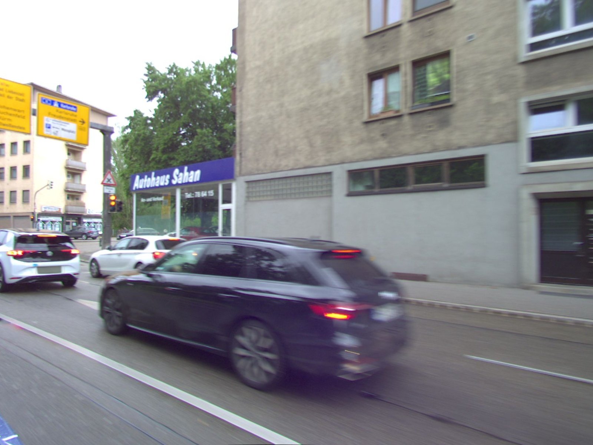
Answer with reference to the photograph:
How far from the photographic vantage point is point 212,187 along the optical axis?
59.8 ft

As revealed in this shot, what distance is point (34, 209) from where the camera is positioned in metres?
41.3

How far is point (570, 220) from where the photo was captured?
9490mm

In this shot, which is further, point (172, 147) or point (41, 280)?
point (172, 147)

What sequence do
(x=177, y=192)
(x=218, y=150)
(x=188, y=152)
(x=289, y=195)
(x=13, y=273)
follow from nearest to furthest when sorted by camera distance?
1. (x=13, y=273)
2. (x=289, y=195)
3. (x=177, y=192)
4. (x=188, y=152)
5. (x=218, y=150)

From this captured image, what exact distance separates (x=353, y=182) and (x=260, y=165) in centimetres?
402

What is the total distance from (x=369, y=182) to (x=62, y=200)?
45.3m

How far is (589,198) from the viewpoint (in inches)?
366

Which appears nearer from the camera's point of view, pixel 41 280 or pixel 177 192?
pixel 41 280

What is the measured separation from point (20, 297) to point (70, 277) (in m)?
1.20

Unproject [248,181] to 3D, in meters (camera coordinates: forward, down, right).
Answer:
(15.33, -1.66, -2.01)

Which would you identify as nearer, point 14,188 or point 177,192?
point 177,192

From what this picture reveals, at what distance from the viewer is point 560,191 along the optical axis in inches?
367

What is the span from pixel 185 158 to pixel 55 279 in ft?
57.0

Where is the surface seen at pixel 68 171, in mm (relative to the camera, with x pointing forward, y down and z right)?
(45772, -6373, -29349)

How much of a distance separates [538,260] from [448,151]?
354 cm

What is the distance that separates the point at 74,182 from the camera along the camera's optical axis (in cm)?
4794

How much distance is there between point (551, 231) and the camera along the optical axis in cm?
970

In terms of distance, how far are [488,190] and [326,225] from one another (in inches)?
200

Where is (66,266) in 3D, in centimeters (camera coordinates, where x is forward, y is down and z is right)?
(907, 109, -587)

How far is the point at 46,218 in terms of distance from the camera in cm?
4292

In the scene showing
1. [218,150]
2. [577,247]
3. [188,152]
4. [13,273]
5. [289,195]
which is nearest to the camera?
[13,273]

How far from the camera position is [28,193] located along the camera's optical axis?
4158 centimetres
